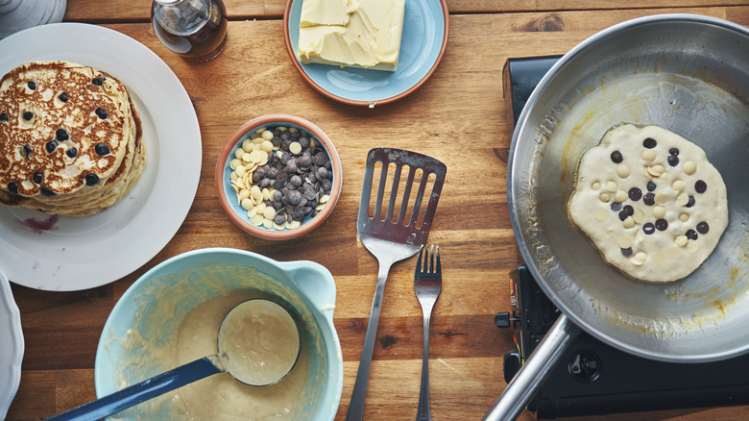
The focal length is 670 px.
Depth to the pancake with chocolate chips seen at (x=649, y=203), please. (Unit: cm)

~59.2 centimetres.

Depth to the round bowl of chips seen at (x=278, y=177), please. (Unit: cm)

~64.7 centimetres.

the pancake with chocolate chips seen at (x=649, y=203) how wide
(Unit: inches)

~5.5 inches.

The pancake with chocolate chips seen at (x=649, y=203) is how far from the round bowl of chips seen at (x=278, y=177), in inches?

~13.4 inches.

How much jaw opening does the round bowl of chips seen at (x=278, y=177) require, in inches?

~4.7 inches.

